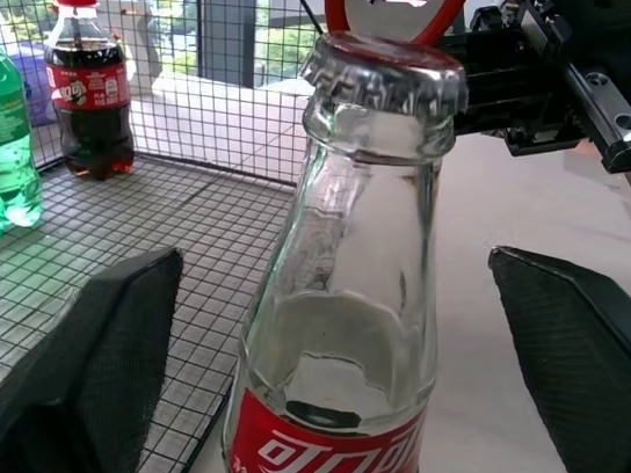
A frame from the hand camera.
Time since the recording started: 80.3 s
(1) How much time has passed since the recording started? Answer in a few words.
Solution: 80.3 seconds
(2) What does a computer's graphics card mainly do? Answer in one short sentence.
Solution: It processes and produces the images shown on the screen.
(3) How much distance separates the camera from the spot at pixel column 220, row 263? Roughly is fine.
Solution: It's 31 centimetres away.
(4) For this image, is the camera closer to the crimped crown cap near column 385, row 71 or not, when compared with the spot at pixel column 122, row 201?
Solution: Yes
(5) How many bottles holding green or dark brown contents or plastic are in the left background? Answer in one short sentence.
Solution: There are two of them.
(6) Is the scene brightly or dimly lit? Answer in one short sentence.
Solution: The scene is brightly lit.
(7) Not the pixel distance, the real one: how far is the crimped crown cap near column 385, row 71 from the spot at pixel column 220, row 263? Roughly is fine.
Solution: roughly 25 centimetres
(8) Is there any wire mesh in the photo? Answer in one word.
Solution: Yes
